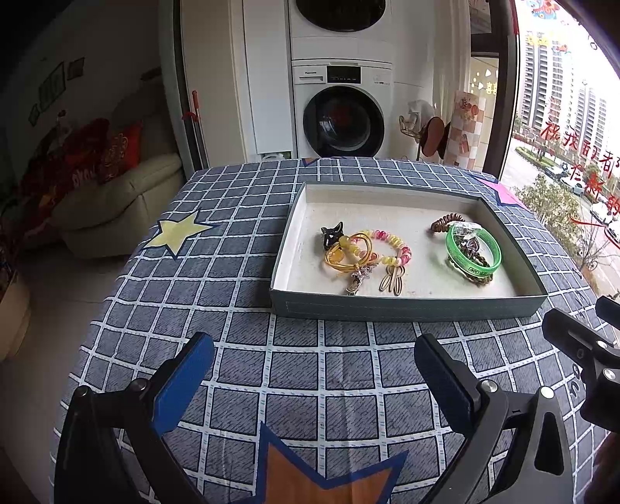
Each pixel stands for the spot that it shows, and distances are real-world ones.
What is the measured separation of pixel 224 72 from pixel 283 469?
1.309 meters

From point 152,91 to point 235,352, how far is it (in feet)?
5.682

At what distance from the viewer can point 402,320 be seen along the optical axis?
197mm

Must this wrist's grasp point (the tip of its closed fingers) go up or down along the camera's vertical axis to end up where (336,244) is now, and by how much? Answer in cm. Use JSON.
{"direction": "up", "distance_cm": 5.8}

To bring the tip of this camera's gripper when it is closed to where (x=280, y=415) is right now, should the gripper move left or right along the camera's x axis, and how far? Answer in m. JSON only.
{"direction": "left", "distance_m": 0.023}

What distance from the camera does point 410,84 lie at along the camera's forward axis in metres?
1.067

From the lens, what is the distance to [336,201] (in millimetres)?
348

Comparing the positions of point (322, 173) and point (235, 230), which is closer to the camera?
point (235, 230)

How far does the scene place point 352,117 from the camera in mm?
1132

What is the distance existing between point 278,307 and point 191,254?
159 mm

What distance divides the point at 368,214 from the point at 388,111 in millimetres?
1273

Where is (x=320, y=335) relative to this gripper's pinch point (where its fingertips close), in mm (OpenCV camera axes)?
(7, 24, 66)

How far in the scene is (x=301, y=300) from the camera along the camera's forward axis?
191 millimetres

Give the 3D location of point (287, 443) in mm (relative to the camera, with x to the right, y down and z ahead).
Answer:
(-17, 123, 131)

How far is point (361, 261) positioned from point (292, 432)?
16.6cm

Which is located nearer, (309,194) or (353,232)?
(353,232)

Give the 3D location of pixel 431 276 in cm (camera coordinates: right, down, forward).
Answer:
(12.8, 1.2, 23.4)

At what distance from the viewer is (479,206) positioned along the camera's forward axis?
308 millimetres

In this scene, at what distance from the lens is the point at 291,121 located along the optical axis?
127.0 cm

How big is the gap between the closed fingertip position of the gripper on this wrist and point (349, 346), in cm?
7.2

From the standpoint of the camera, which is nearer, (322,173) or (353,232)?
(353,232)

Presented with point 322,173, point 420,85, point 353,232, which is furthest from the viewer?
point 420,85

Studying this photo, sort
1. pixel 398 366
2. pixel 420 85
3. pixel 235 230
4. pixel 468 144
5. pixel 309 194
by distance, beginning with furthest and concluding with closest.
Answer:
pixel 420 85 > pixel 468 144 > pixel 309 194 > pixel 235 230 > pixel 398 366

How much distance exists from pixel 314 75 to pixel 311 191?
1198 millimetres

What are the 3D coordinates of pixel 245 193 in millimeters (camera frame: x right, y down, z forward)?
(-118, -127, 401)

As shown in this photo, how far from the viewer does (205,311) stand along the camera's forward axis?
0.218 m

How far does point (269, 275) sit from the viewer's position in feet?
0.821
